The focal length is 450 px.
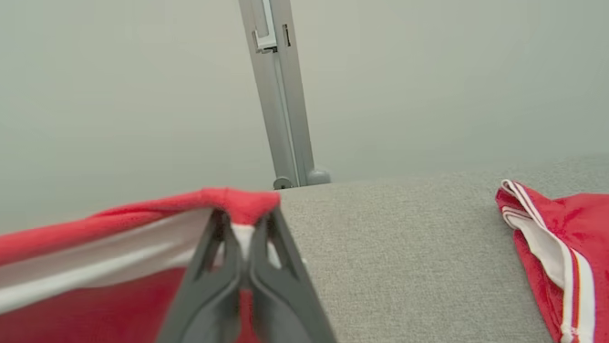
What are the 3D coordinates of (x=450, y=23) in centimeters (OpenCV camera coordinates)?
(21.4, -21.9, 71.3)

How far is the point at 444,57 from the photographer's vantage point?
736 mm

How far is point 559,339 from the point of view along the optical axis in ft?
0.952

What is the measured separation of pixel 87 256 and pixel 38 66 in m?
0.783

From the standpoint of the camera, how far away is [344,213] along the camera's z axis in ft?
1.487

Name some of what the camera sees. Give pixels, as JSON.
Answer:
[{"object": "garment", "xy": [12, 325]}]

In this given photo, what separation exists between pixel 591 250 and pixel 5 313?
0.342 m

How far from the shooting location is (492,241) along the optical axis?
15.27 inches

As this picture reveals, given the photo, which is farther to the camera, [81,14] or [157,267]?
[81,14]

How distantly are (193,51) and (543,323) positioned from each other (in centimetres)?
61.6

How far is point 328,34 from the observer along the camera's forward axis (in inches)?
28.58

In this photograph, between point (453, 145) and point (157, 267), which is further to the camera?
point (453, 145)

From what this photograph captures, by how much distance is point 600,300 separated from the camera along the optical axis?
288mm

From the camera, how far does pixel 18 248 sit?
114 mm

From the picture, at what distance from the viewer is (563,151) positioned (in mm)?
795

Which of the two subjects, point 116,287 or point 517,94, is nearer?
point 116,287

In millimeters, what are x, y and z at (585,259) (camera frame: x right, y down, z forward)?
(176, 56, 312)

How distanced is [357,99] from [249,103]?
18.1 centimetres
